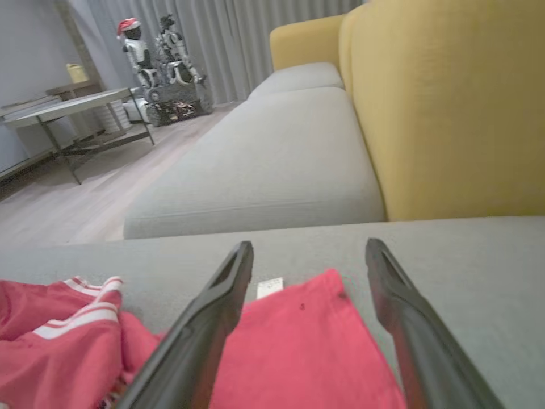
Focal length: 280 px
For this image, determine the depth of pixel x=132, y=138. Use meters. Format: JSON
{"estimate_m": 2.436}

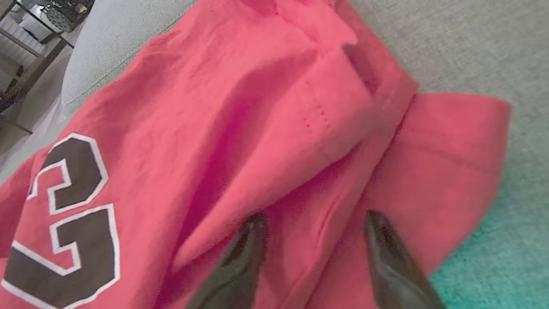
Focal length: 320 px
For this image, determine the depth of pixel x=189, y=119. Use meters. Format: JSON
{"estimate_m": 0.166}

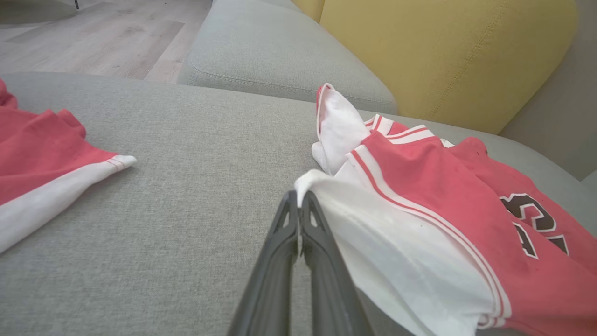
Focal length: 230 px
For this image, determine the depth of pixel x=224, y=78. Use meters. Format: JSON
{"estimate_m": 0.471}

